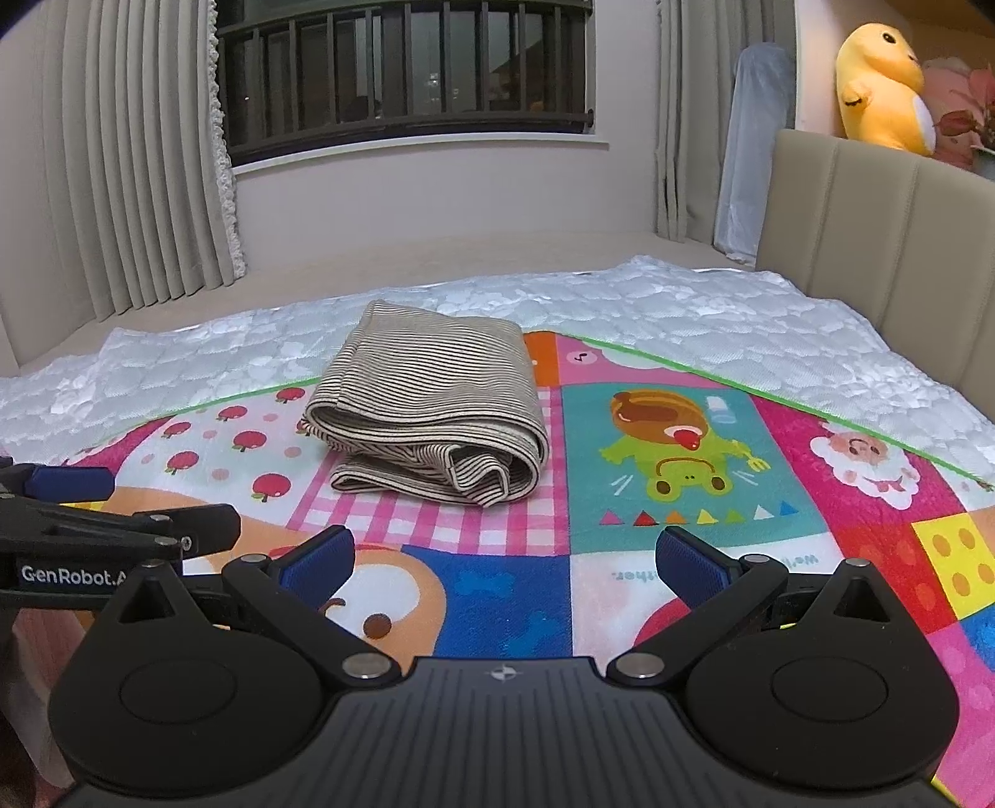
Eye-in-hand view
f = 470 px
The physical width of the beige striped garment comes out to 6.3 inches.
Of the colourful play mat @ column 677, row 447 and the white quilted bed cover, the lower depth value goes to the colourful play mat.
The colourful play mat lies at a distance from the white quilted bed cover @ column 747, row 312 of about 15.6 inches.
